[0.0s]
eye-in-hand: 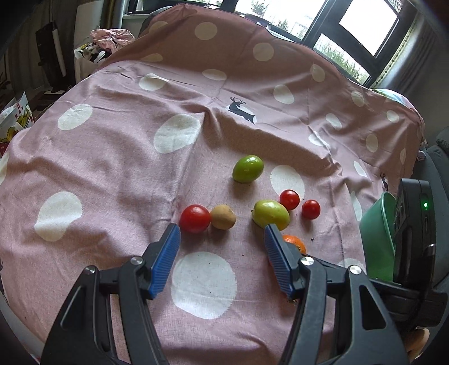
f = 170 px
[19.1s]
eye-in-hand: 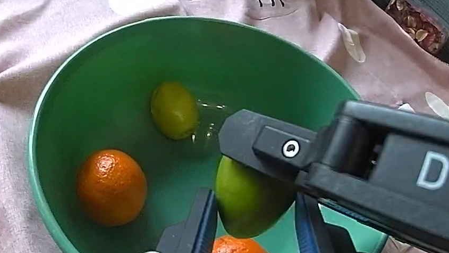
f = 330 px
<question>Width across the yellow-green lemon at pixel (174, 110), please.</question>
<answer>approximately 0.035 metres</answer>
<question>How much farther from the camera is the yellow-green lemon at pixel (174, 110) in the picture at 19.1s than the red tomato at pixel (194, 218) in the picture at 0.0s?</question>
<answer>0.074 metres</answer>
